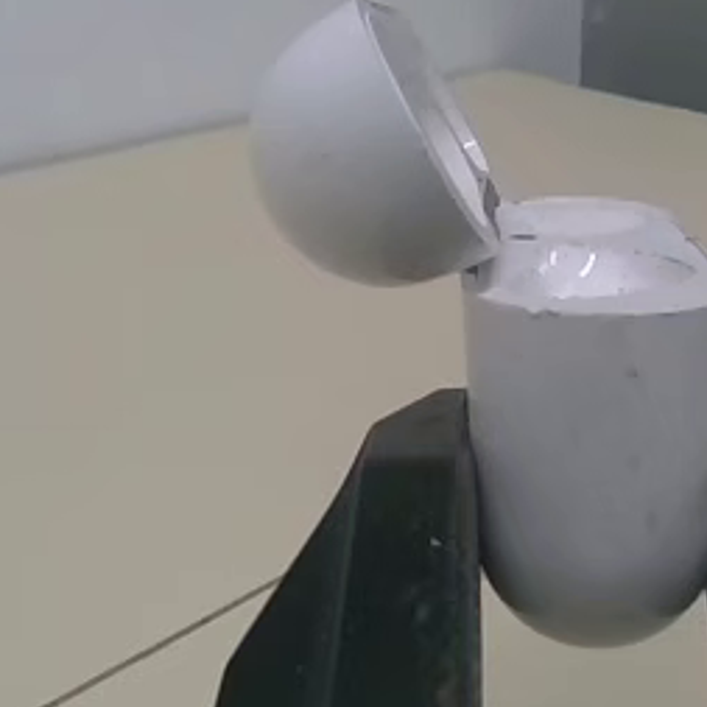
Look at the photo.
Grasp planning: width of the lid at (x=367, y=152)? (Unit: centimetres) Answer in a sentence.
Width-wise, the lid at (x=367, y=152) comes in at 1.6 cm.
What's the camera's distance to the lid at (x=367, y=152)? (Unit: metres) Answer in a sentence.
The camera sees the lid at (x=367, y=152) at a depth of 0.074 m.
